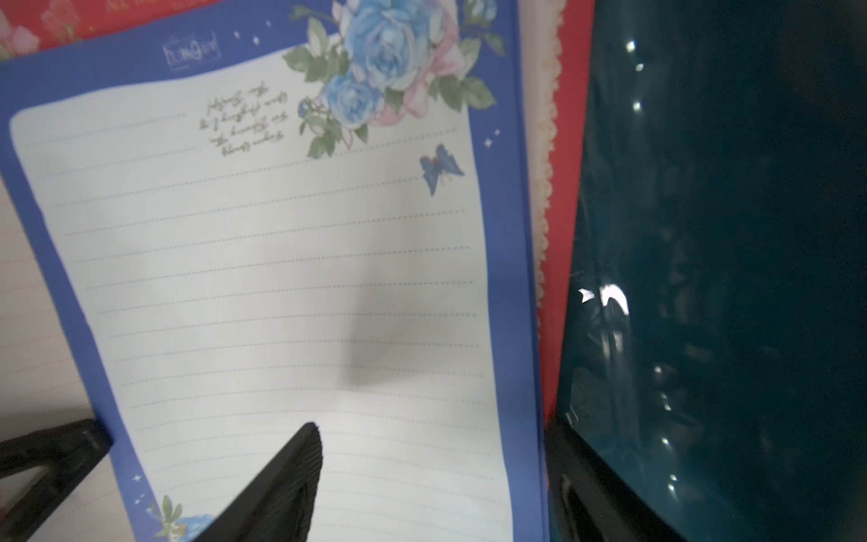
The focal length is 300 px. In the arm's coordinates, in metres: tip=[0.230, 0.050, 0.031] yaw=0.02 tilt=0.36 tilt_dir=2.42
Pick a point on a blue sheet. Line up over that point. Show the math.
Blue sheet: pixel (282, 259)
Spot straight below the gripper: (440, 413)
Gap right in the image ≈ -0.052 m
Gap up in the image ≈ 0.049 m
Image right, in the arm's axes = (cos(yaw), sin(yaw)) = (cos(0.02), sin(0.02)) = (1.000, 0.020)
Image up, in the arm's axes = (-sin(yaw), cos(yaw)) = (-0.020, 1.000)
Move = gap right × image right + gap up × image up = -0.052 × (1.000, 0.020) + 0.049 × (-0.020, 1.000) = (-0.053, 0.048) m
Target = tip + move = (0.230, 0.050) + (-0.053, 0.048) = (0.177, 0.098) m
Distance to move = √((-0.053)² + 0.048²) = 0.072 m
Lined up before moving (within 0.02 m)? 0.072 ≥ 0.02, so no
